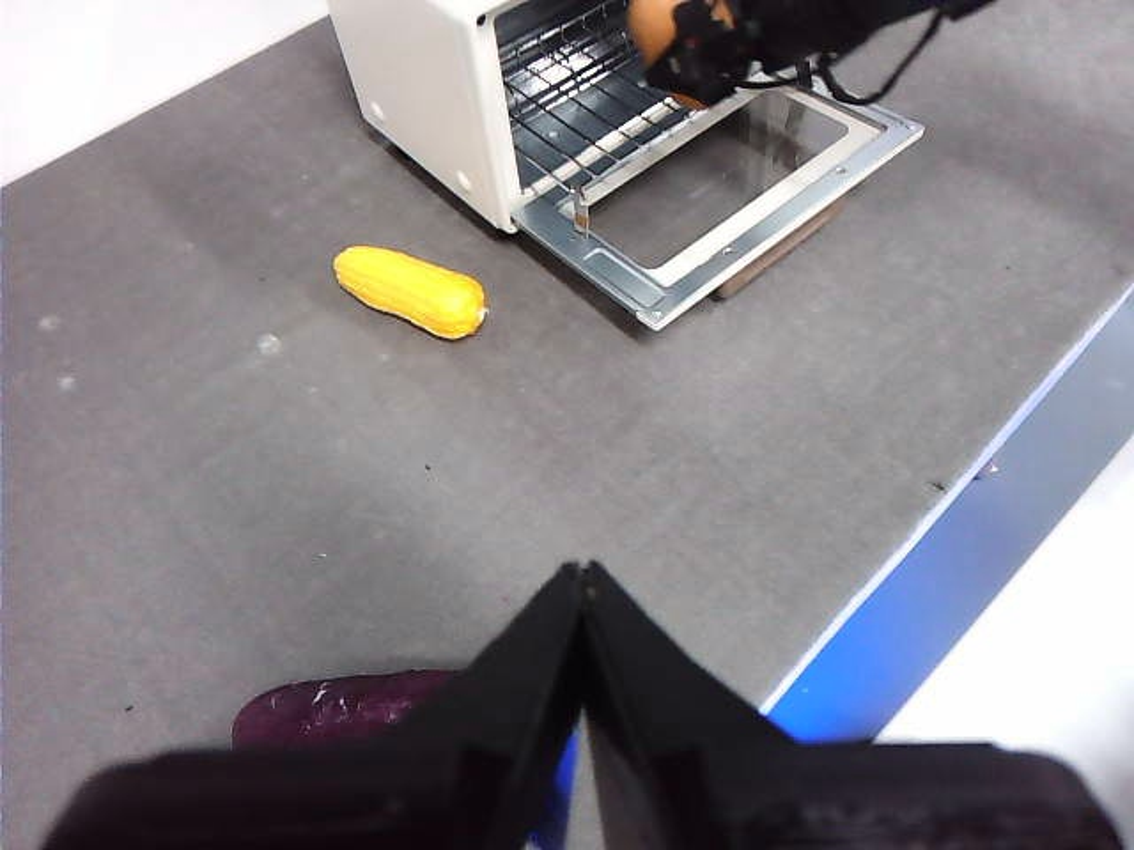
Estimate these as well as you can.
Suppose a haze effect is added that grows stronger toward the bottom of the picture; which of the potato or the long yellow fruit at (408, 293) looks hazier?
the long yellow fruit
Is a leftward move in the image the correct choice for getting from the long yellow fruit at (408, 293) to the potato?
no
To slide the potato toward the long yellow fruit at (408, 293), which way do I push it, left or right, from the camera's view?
left
